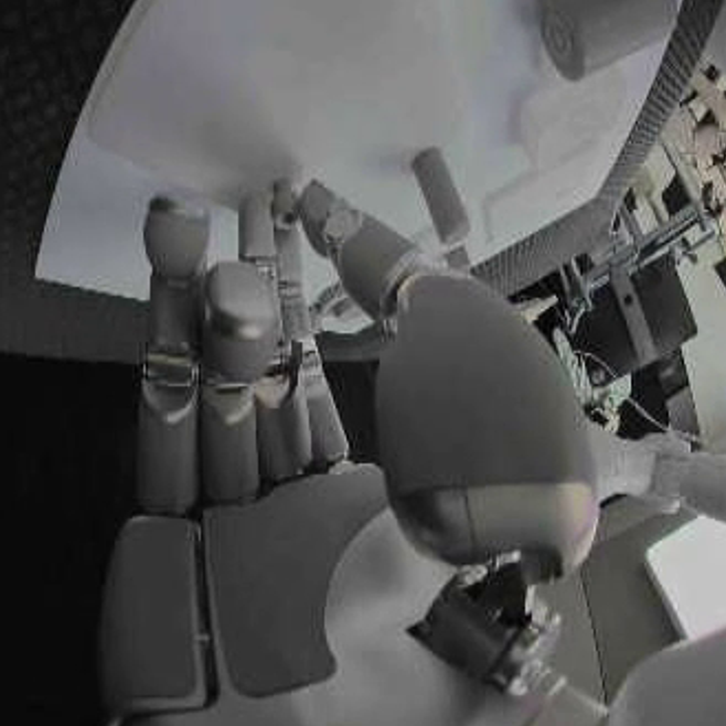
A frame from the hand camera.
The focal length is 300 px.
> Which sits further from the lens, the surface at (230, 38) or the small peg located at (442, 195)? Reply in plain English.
The small peg located at (442, 195) lies farther out.
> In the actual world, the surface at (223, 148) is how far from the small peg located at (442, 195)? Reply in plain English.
About 0.092 metres.
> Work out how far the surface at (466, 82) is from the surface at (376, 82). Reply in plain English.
Best guess: 0.054 metres.
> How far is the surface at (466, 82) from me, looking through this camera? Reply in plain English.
It's roughly 0.104 metres from the lens.
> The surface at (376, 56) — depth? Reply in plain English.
Depth: 0.073 metres.
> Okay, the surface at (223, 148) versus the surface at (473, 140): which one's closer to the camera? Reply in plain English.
The surface at (223, 148) is the nearer one.
